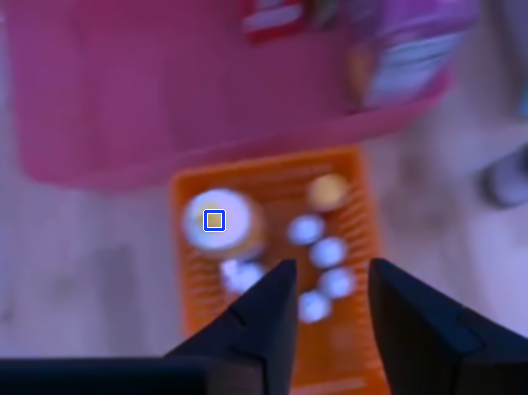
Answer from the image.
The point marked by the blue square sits 81mm from the gripper's fingertips.
